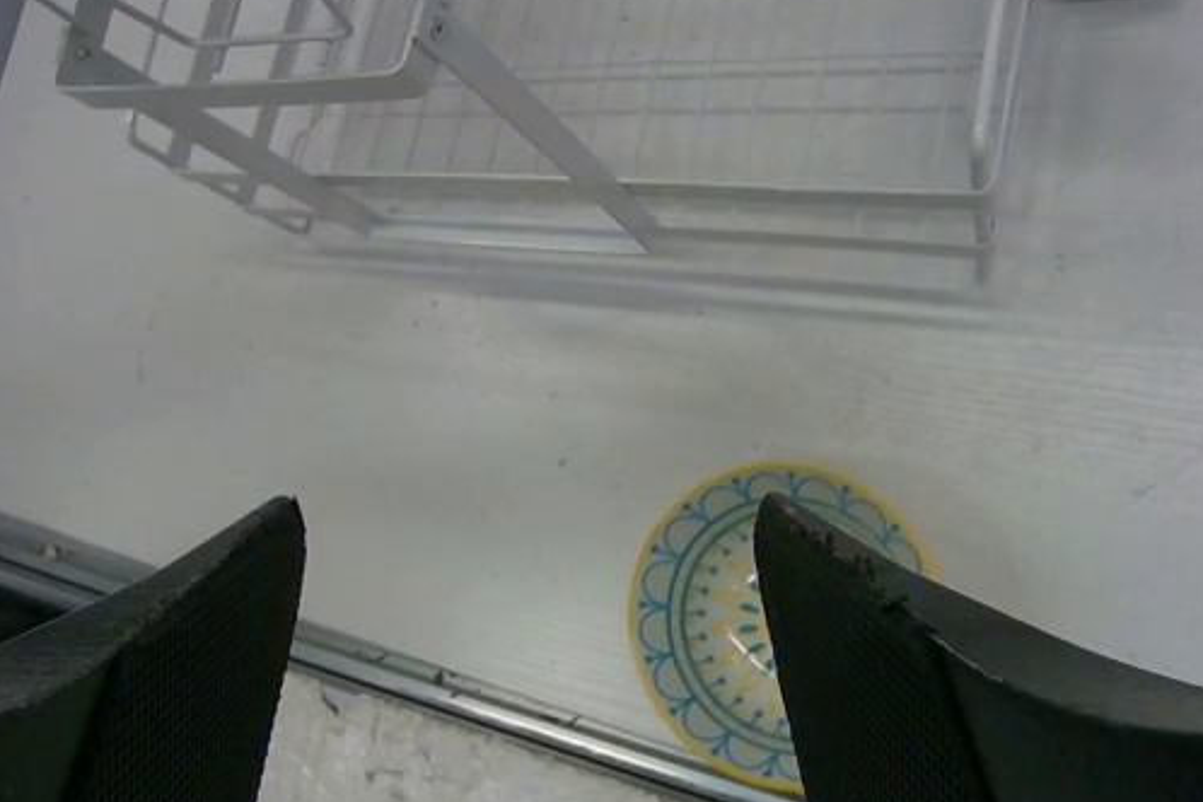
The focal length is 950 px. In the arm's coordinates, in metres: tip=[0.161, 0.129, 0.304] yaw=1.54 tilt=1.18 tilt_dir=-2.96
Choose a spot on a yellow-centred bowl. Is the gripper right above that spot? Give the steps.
Yellow-centred bowl: pixel (713, 614)
Where the gripper would land: (854, 581)
Error right in the image ≈ -0.055 m
Error up in the image ≈ -0.014 m
Image right, in the arm's axes = (cos(yaw), sin(yaw)) = (cos(1.54), sin(1.54)) = (0.031, 1.000)
Image up, in the arm's axes = (-sin(yaw), cos(yaw)) = (-1.000, 0.031)
Move = error right * image right + error up * image up = -0.055 * (0.031, 1.000) + (-0.014) * (-1.000, 0.031) = (0.012, -0.055) m
Target = tip + move = (0.161, 0.129) + (0.012, -0.055) = (0.173, 0.074) m
Length of the move = sqrt(0.012^2 + (-0.055)^2) = 0.056 m
Lined up (within 0.02 m)? 0.056 >= 0.02, so no
